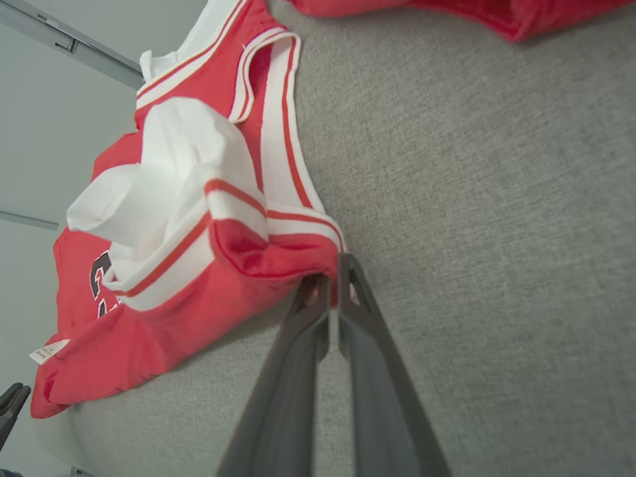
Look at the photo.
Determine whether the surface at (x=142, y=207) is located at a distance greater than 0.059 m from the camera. Yes
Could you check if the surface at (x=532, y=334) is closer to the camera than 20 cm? Yes
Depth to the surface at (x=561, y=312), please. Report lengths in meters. Approximately 0.083 m
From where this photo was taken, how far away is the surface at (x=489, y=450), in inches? Approximately 3.6 in
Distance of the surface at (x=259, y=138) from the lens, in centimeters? Approximately 16.9 cm
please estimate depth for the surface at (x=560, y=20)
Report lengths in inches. Approximately 3.4 in
